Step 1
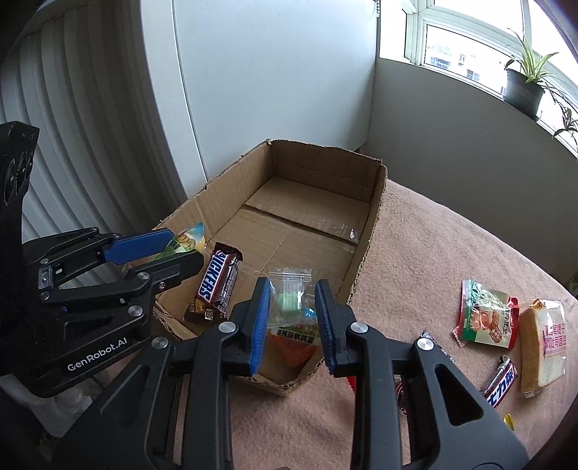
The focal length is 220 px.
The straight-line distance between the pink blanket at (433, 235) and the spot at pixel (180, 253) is 27 cm.
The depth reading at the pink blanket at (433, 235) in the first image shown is 24 cm.
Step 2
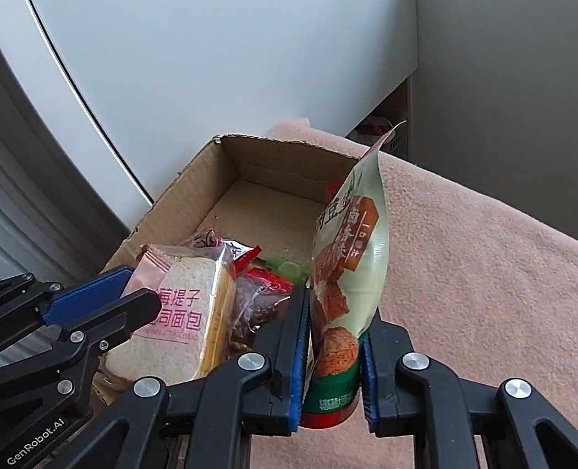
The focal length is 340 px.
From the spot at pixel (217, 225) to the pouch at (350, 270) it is 26 cm.
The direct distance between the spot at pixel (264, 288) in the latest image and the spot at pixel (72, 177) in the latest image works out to 32 cm.
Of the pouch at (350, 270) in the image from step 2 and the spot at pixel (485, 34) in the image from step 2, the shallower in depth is the pouch at (350, 270) in the image from step 2.
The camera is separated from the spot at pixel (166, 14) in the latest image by 25 cm.
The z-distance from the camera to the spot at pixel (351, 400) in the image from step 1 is 13 cm.
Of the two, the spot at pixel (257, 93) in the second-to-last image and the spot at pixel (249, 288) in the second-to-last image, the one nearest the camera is the spot at pixel (249, 288) in the second-to-last image.
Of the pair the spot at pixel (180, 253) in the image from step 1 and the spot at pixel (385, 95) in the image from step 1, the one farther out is the spot at pixel (385, 95) in the image from step 1.
